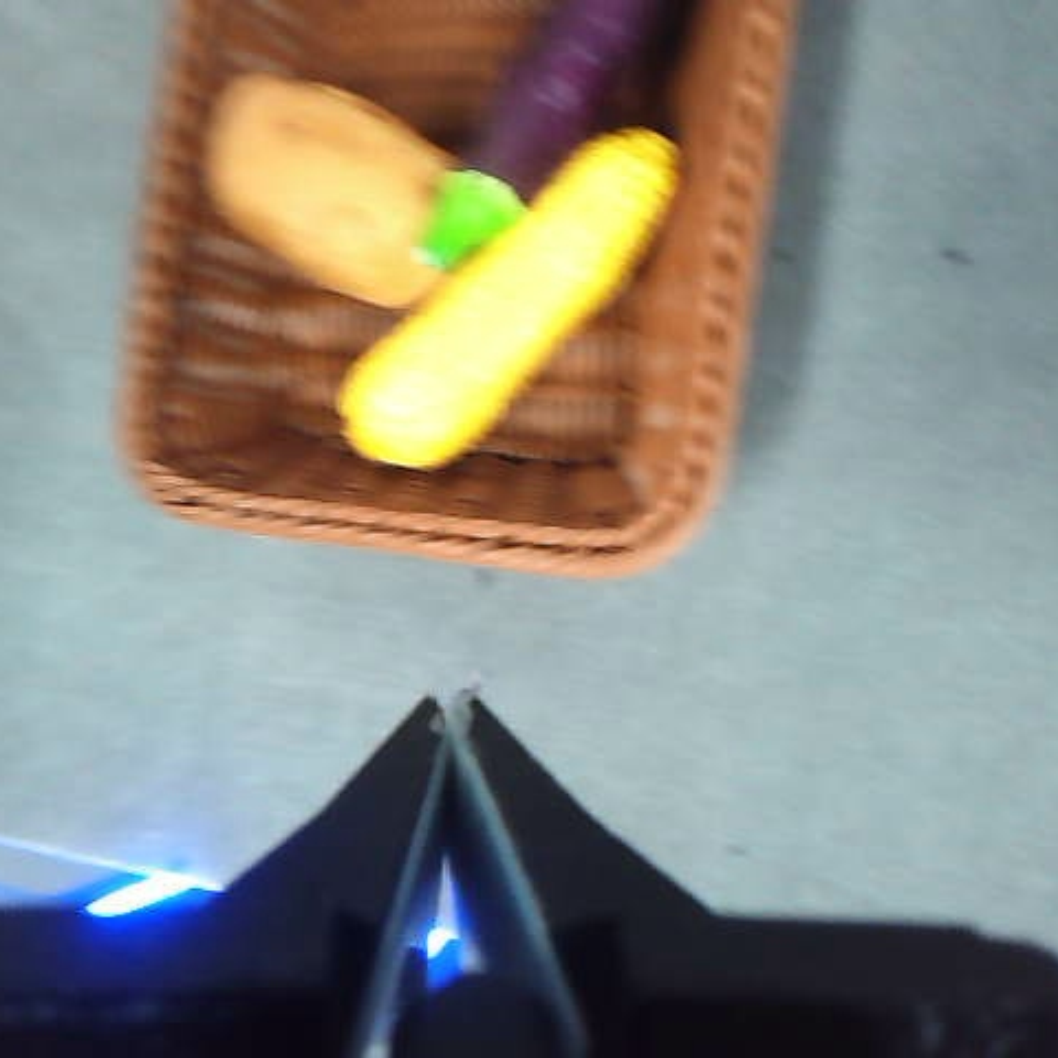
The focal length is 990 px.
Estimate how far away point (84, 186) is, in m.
0.395
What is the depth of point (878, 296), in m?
0.325
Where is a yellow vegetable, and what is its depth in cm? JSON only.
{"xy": [512, 298], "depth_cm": 30.1}
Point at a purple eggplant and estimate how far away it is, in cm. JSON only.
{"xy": [567, 76], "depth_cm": 29.0}
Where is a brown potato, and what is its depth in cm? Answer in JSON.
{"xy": [318, 186], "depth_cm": 29.5}
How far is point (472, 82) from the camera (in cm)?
34.7
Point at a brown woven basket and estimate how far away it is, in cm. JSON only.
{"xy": [710, 309], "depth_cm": 27.3}
